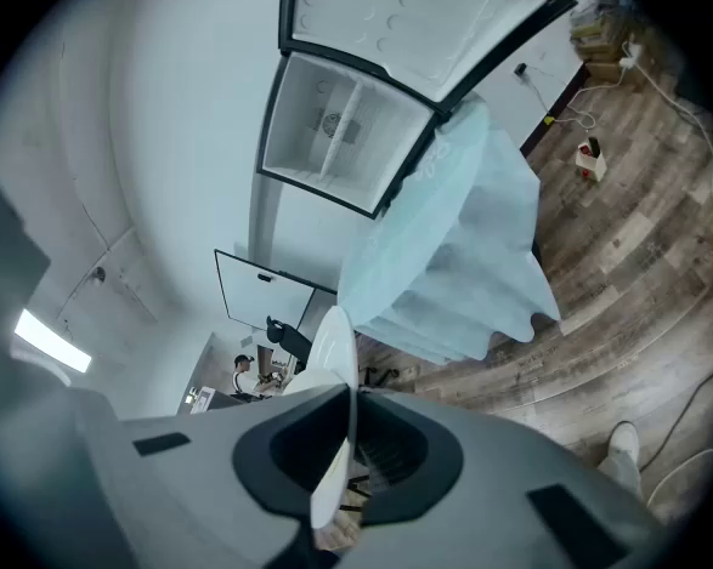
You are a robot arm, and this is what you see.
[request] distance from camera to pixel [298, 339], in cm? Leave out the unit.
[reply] 123
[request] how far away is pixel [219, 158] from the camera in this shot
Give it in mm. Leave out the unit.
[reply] 848
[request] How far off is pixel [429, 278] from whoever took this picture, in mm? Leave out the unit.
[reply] 312
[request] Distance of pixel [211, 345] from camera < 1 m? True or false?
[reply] False.
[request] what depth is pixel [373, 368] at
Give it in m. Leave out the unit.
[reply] 1.61
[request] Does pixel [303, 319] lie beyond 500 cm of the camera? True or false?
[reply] False.
